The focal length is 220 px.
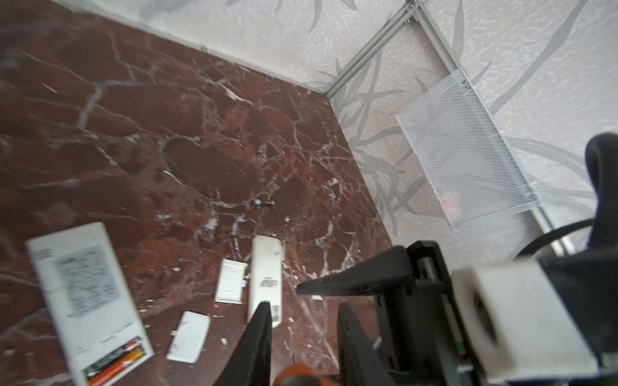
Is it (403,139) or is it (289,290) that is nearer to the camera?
(289,290)

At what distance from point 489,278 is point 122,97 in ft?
1.532

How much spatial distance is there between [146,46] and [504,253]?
0.950m

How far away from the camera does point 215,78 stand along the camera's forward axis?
1.584ft

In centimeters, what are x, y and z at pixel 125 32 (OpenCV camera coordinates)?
(-32.1, -26.3, 38.0)

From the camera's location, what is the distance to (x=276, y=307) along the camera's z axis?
0.354 m

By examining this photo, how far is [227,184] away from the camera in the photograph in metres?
0.399

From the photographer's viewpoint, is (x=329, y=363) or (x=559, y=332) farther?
(x=329, y=363)

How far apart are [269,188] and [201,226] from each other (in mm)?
161

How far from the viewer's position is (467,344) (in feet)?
0.403

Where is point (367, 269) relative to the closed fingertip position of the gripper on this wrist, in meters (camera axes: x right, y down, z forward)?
(0.041, -0.002, 0.053)

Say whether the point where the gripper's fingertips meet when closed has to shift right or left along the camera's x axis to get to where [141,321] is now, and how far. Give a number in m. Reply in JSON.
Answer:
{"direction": "left", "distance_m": 0.194}

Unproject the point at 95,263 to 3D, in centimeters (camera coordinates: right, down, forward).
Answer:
(-22.9, 7.2, 23.4)

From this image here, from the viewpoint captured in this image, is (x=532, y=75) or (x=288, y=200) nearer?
(x=288, y=200)

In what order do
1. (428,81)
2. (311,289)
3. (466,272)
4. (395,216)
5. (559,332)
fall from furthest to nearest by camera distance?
(395,216) → (428,81) → (311,289) → (466,272) → (559,332)

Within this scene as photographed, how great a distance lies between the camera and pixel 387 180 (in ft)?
2.556

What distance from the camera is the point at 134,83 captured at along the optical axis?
0.356 meters

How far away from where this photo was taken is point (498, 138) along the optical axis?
0.541 metres

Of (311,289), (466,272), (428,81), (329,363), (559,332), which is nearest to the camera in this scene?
(559,332)

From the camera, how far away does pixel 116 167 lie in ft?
0.967

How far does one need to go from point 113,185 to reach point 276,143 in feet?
1.069

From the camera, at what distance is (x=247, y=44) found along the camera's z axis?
0.567 m

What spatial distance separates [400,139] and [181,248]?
0.697 meters

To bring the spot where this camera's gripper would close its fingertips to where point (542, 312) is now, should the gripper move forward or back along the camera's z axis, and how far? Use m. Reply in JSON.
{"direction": "back", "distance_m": 0.028}

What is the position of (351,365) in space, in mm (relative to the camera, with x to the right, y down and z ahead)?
(14, 53, 71)

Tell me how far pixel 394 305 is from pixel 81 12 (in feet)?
1.897

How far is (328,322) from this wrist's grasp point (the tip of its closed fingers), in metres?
0.388
